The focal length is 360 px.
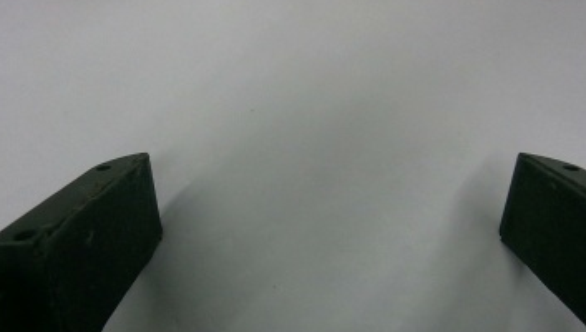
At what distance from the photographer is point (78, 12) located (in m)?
0.174

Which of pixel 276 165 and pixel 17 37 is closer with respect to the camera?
pixel 276 165

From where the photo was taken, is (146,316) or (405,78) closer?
(146,316)

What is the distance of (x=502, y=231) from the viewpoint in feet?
0.390

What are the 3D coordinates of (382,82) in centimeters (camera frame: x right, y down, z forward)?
(3.8, -3.6, 15.4)

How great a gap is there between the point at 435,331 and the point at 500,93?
10.1 centimetres

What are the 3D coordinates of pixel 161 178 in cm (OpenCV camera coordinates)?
(-5.1, 0.5, 14.1)

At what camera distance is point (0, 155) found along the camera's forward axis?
0.146 metres

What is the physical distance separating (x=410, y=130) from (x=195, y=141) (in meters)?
0.087

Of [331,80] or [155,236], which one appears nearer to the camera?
[155,236]

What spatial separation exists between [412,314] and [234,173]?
3.22 inches

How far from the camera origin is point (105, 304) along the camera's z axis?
0.246 feet

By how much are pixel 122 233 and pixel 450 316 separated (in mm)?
105

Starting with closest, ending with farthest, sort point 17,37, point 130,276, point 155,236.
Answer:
1. point 130,276
2. point 155,236
3. point 17,37

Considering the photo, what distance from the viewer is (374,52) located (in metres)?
0.161

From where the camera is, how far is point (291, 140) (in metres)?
0.145

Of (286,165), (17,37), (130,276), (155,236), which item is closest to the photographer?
(130,276)

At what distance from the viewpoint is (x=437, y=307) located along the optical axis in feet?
0.392

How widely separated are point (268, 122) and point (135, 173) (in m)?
0.069

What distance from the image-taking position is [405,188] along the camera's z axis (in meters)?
0.136

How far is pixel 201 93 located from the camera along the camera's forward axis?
0.506ft

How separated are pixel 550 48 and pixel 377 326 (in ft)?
0.473

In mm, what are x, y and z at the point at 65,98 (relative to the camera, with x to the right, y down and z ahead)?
(-96, -28, 155)
